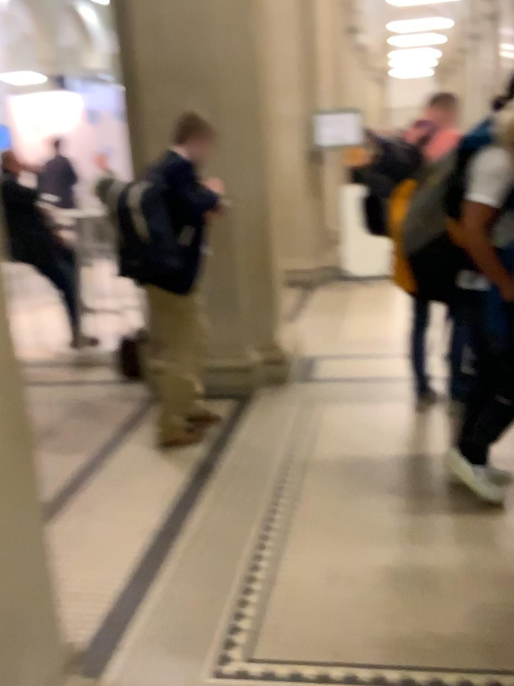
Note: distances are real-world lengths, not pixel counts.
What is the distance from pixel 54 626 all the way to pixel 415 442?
2527mm

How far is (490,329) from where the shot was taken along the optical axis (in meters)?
3.36

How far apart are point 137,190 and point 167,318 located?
0.67 meters

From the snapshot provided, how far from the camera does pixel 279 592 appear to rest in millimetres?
2800

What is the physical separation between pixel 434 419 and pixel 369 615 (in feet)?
6.42

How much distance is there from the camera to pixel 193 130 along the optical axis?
13.4 ft

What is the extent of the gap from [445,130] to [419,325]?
1058 millimetres

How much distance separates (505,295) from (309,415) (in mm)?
2334

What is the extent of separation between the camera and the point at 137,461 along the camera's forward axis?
13.6 ft

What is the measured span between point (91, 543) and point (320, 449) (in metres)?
1.35

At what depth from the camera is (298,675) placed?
2.34 m

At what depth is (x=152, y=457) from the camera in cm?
421

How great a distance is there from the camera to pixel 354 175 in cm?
430

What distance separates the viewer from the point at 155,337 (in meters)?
4.24

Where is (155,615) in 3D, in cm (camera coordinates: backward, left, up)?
(-270, 34, -91)

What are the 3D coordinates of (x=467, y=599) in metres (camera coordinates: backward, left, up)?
(-2.68, -0.70, -0.85)

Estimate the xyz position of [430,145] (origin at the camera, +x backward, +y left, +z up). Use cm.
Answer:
(-415, -87, 99)

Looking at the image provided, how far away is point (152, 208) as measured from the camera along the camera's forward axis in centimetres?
387
